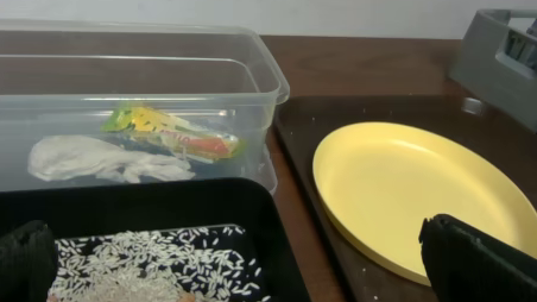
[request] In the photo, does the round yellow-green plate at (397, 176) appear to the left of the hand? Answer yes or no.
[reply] No
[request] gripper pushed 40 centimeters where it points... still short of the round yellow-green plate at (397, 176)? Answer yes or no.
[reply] No
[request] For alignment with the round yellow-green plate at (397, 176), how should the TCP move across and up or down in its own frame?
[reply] Right: 15.2 centimeters, then down: 15.0 centimeters
